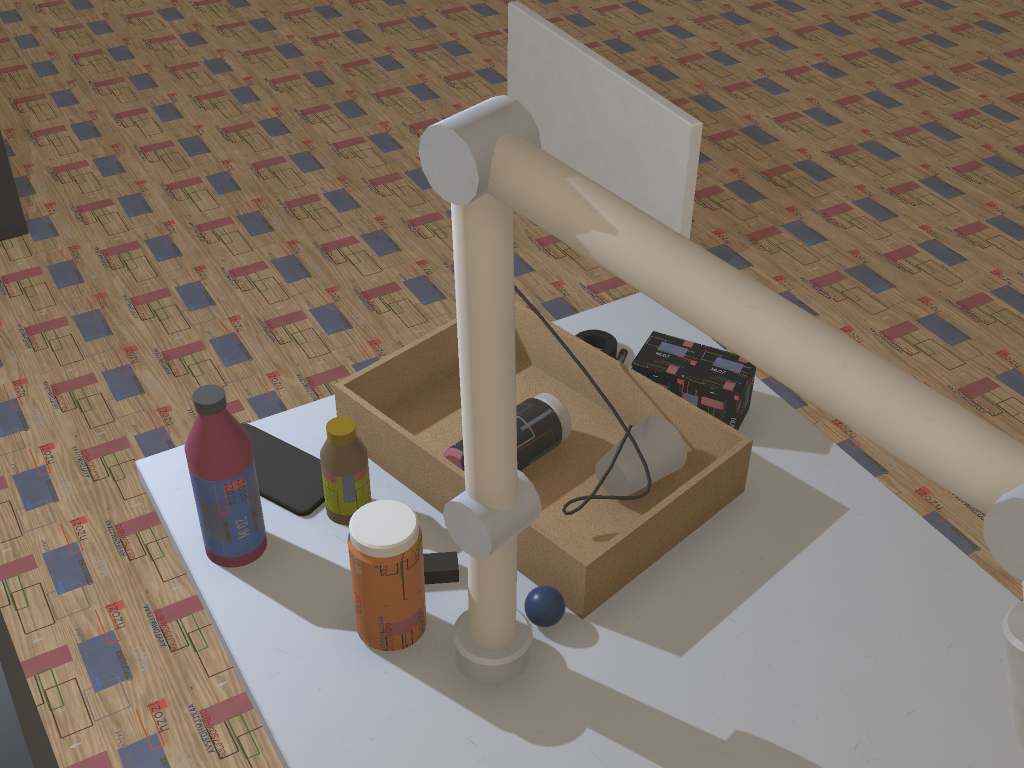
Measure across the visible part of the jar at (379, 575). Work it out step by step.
Real span: about 6.5 cm
Edge pixels: (351, 577), (423, 573)
Span in pixels = sqrt((423 - 351)^2 + (577 - 573)^2) = 72 px
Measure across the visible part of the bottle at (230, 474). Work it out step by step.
Real span: about 6.1 cm
Edge pixels: (191, 481), (255, 470)
Span in pixels = sqrt((255 - 191)^2 + (481 - 470)^2) = 65 px
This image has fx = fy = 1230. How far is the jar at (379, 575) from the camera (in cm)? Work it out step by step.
Distance from the camera = focal length * real span / span in pixels = 1230 * 6.5 / 72 = 111.0 cm
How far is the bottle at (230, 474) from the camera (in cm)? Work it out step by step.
Distance from the camera = focal length * real span / span in pixels = 1230 * 6.1 / 65 = 115.4 cm
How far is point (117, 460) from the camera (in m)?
2.558
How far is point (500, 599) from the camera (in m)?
1.088
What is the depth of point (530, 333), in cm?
149.0
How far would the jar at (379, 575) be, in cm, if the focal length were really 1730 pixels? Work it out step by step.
Distance from the camera = focal length * real span / span in pixels = 1730 * 6.5 / 72 = 156.2 cm
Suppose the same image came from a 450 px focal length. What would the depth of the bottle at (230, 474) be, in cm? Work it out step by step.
Distance from the camera = focal length * real span / span in pixels = 450 * 6.1 / 65 = 42.2 cm
